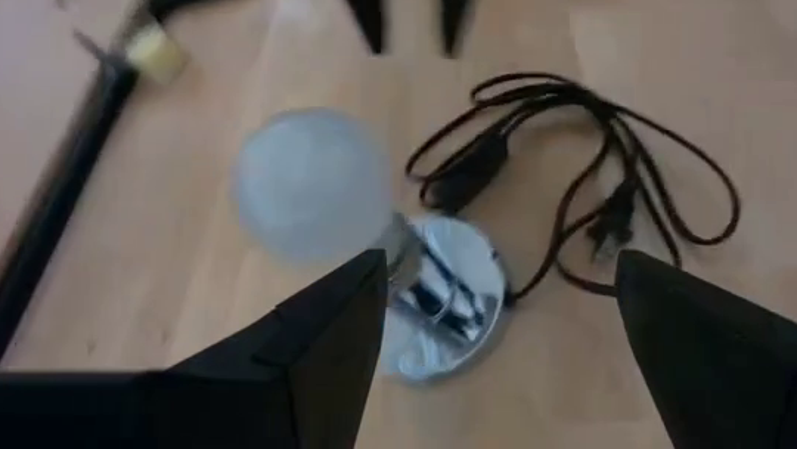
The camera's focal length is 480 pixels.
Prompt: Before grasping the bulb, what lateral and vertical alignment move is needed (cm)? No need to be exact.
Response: left 6, up 1

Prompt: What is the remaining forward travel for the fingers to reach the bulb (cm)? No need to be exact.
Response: 6

